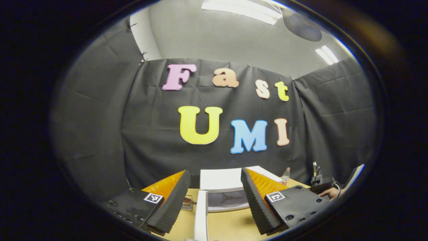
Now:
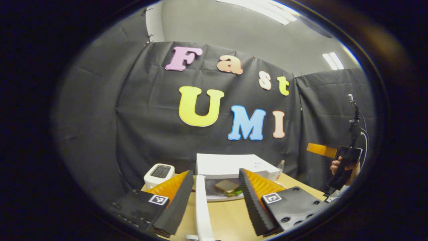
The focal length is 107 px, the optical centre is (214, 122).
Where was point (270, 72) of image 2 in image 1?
[266, 79]
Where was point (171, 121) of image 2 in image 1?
[174, 141]
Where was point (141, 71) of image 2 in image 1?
[140, 93]
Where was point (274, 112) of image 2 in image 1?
[276, 120]
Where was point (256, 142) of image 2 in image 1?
[260, 152]
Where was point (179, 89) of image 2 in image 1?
[178, 110]
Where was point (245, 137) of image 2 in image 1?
[248, 149]
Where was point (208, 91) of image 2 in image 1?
[206, 109]
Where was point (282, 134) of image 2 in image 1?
[286, 141]
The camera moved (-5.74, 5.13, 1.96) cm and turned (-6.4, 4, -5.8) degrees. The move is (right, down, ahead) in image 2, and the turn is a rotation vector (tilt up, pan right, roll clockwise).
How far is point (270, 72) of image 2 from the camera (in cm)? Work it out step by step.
Same point in image 1: (266, 79)
Lens distortion: too large to triangulate
Depth by eye ≈ 102.9 cm
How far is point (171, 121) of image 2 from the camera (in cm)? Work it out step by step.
Same point in image 1: (174, 141)
Lens distortion: small
Corrected for the turn = (174, 141) rotated by (6.4, -4, 5.8) degrees = (165, 125)
Shift in x = 165 − 171 = -6 px, too small to triangulate
Depth by eye ≈ 73.0 cm
